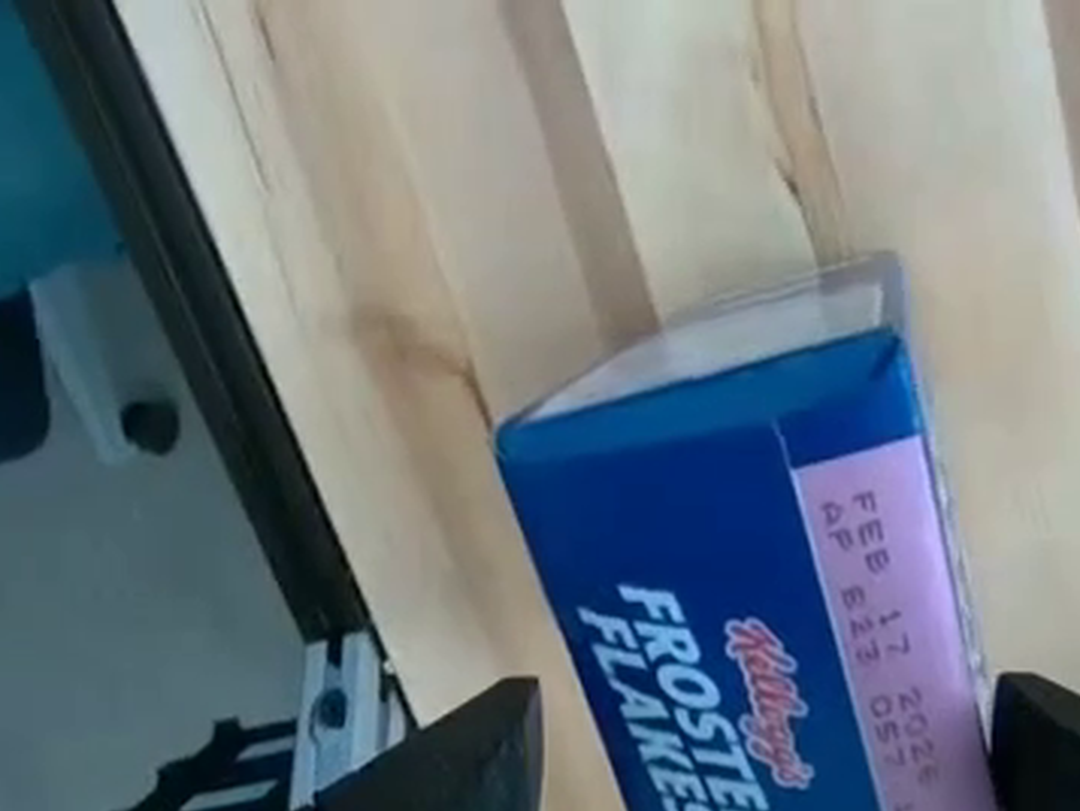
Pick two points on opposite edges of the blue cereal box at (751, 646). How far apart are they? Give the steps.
Physical size ≈ 4.0 cm
Opposite edges: (582, 680), (959, 605)
Size in pixels = √((959 - 582)² + (680 - 605)²) = 384 px
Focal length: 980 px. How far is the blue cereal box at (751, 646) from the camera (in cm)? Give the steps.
Depth = focal length · physical size / size in pixels = 980 · 4.0 / 384 = 10.2 cm
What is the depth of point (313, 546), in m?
0.249
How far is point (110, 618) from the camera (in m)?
1.241
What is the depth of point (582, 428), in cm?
9.7
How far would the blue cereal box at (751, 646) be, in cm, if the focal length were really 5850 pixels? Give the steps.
Depth = focal length · physical size / size in pixels = 5850 · 4.0 / 384 = 60.9 cm
